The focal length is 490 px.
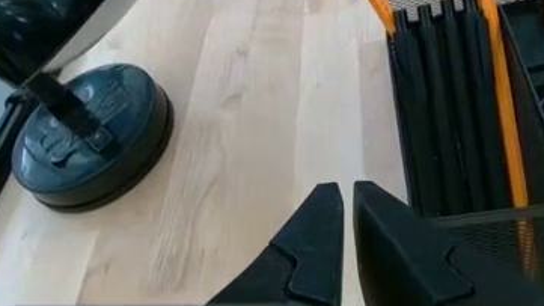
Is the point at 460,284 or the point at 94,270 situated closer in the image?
the point at 460,284

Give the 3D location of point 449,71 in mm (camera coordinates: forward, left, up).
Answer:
(213, -80, 37)

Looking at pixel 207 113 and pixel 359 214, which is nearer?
pixel 359 214

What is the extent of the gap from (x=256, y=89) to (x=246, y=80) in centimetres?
1.6

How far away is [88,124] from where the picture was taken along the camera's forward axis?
37.8 centimetres

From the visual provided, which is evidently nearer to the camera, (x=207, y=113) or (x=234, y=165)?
(x=234, y=165)

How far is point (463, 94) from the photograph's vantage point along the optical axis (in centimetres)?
20.8

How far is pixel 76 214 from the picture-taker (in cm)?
37.2

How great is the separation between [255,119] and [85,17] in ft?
0.566

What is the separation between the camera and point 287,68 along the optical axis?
38.3cm

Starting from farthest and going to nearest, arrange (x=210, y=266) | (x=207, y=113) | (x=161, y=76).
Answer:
(x=161, y=76), (x=207, y=113), (x=210, y=266)

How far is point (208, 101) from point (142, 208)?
9.8 cm

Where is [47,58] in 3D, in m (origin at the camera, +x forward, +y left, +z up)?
(0.215, 0.098, 0.042)

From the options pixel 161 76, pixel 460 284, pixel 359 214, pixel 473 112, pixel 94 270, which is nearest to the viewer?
pixel 460 284

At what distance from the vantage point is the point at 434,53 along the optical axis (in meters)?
0.214

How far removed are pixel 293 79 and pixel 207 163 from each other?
9.1cm

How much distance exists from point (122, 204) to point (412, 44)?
242mm

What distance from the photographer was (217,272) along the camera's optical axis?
30.4 cm

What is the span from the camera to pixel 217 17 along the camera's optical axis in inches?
17.88

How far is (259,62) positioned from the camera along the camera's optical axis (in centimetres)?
39.8

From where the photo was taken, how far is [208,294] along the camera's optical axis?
0.978ft

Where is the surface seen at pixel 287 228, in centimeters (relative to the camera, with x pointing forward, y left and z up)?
(8.2, -0.3, -1.2)

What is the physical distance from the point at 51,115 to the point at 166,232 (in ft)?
0.490
